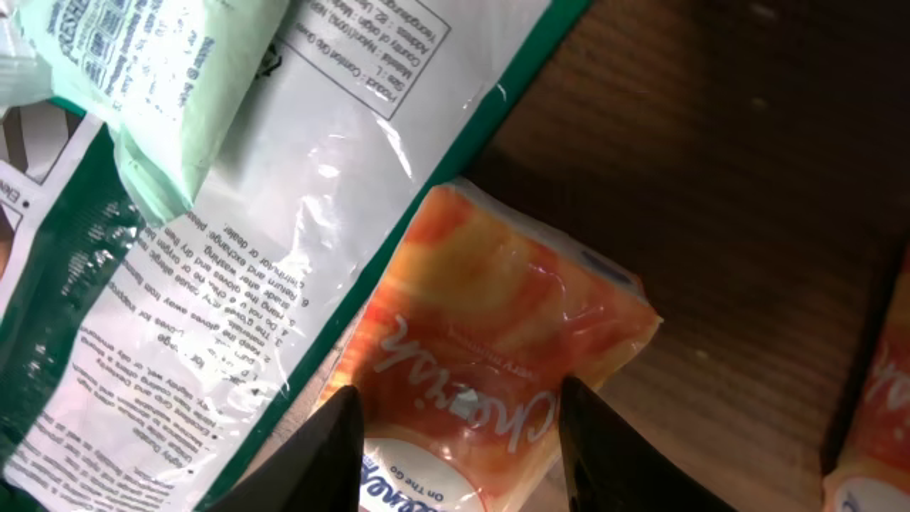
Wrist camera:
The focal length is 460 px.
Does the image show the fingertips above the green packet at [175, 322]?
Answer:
No.
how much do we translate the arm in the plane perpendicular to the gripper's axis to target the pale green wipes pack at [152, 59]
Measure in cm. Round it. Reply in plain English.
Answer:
Needs 5 centimeters left and 7 centimeters up to point at the pale green wipes pack at [152, 59].
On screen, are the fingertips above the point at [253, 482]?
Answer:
Yes.
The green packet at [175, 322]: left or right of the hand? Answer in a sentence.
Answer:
Pretty sure it's left.
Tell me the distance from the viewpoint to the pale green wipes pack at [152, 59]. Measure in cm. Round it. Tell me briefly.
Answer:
About 8 centimeters.
